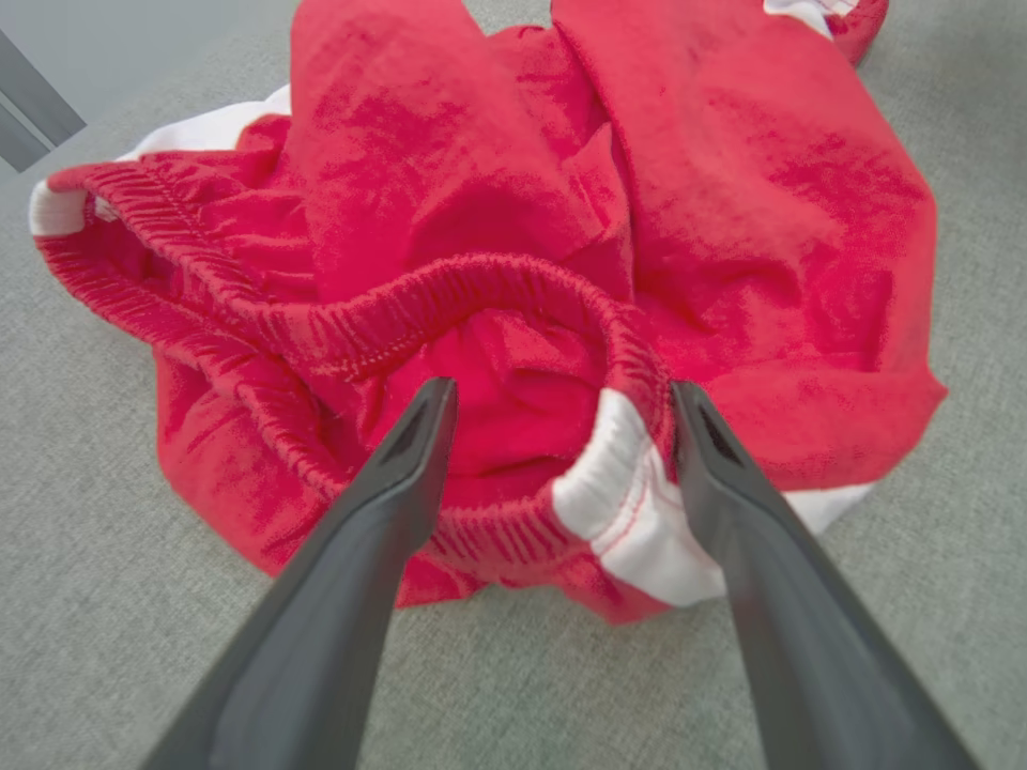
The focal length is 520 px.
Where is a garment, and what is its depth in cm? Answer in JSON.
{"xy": [335, 249], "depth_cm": 13.3}
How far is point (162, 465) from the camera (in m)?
0.141
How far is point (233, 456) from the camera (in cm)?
13.8
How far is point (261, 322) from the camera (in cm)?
13.1
